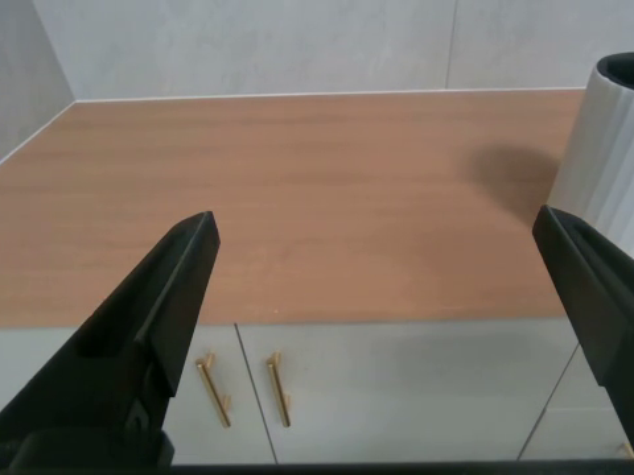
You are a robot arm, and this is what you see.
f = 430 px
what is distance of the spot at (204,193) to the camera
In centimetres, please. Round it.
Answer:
about 63 centimetres
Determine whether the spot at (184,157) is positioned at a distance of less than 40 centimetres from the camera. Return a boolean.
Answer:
false
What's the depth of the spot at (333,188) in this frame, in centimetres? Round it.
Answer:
about 62 centimetres
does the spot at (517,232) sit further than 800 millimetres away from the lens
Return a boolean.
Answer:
false
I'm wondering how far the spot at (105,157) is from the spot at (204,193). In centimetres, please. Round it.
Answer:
about 23 centimetres
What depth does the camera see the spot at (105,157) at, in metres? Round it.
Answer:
about 0.74 metres
